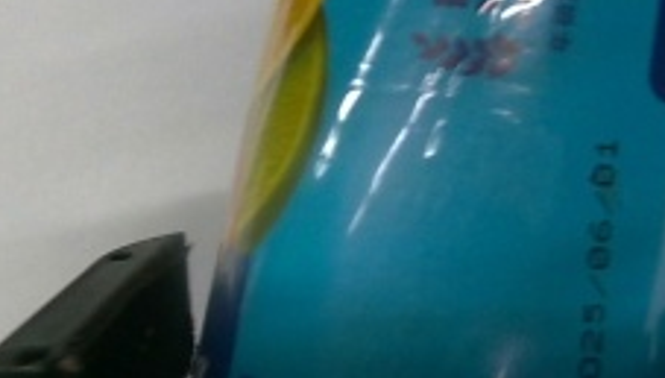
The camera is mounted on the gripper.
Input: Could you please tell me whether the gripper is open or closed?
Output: I can't tell for certain, because only one dark finger is in view.
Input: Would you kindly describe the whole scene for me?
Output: A glossy blue package fills most of the right side of the view, with a yellow-green design along its left side and dark printed characters running up its right side. A dark gripper finger reaches in at the lower left. The background is a plain, pale grey surface, and the image is somewhat blurry.
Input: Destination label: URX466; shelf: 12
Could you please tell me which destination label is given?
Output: The destination label is URX466.
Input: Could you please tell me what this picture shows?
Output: It shows a close-up of a shiny blue package with a yellow-green shape on its left side and a printed date, next to a dark gripper finger on a pale surface.
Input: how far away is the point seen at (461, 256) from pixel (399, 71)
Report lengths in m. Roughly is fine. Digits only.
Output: 0.02
